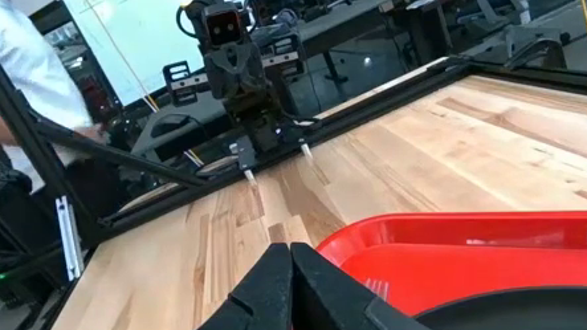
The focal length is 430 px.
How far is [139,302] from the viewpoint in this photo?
1.655ft

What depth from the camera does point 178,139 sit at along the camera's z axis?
1.107 m

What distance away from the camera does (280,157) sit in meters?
0.760

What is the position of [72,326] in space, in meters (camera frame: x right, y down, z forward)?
(-0.283, 0.206, 0.513)

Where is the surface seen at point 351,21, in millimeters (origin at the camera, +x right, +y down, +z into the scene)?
(144, -362, 1129)

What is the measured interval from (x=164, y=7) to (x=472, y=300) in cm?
337.2

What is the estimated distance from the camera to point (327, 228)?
49.7 cm

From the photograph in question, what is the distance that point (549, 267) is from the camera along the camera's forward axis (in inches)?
12.65

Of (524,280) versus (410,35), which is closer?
(524,280)

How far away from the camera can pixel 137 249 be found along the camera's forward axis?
2.171 feet

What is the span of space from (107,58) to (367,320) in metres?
3.553

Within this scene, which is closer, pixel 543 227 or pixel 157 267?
pixel 543 227

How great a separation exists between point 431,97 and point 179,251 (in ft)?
1.577

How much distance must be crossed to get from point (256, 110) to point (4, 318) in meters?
2.984

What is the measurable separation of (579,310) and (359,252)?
0.195 meters

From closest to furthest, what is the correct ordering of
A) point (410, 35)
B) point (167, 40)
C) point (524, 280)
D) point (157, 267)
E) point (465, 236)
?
point (524, 280) → point (465, 236) → point (157, 267) → point (410, 35) → point (167, 40)

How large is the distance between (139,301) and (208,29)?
0.361m

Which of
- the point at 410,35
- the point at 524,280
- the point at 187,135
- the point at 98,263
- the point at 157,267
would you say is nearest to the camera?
the point at 524,280

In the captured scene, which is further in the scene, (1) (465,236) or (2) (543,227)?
(1) (465,236)

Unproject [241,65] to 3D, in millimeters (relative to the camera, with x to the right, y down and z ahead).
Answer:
(-68, -127, 553)

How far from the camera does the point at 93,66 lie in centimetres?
325.8

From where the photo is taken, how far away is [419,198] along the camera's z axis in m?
0.479

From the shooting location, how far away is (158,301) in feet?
1.612
